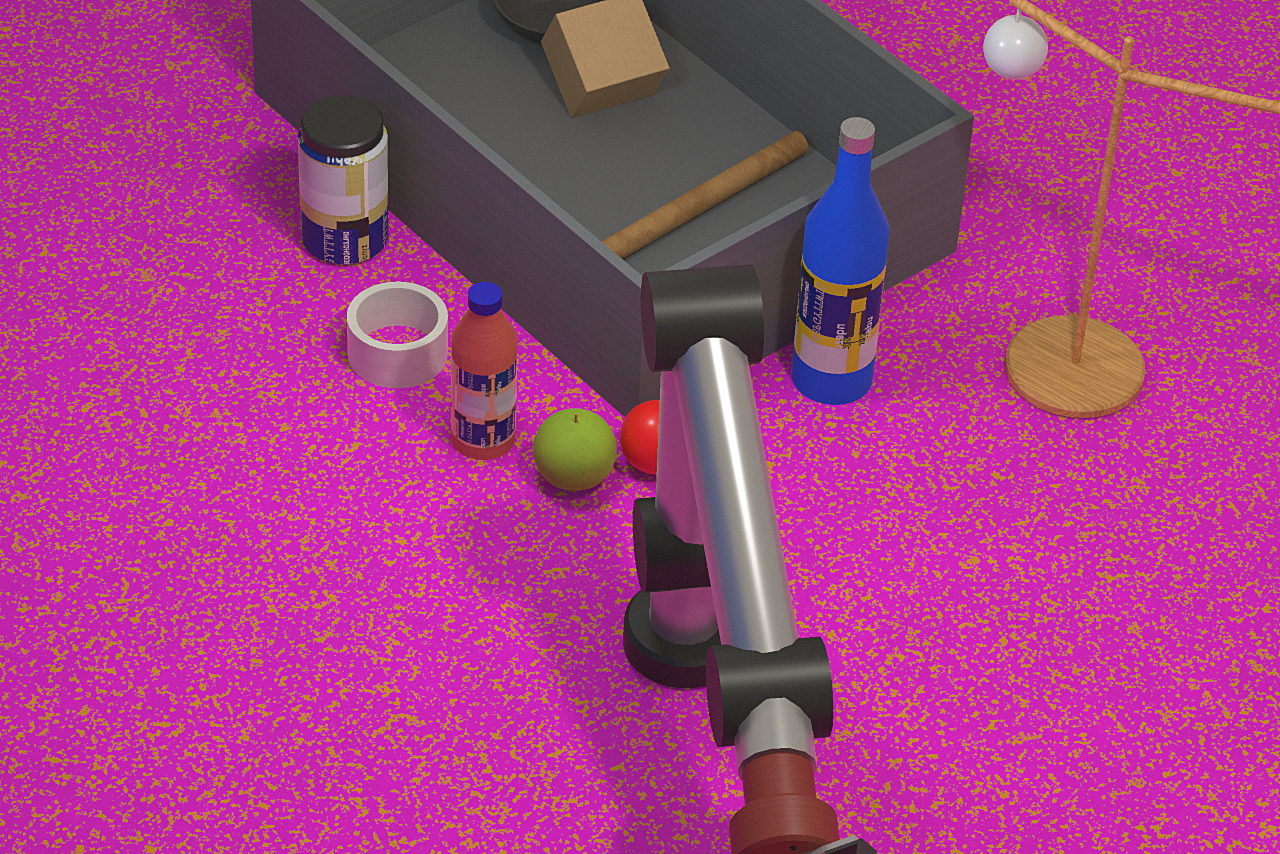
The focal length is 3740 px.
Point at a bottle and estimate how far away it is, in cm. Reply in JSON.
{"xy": [842, 278], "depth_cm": 334.4}
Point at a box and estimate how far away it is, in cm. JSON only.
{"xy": [604, 55], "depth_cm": 367.6}
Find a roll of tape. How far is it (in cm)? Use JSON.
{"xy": [397, 312], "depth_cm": 349.6}
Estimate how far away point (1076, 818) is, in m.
3.11
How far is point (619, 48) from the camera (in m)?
3.68
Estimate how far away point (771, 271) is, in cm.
341.9
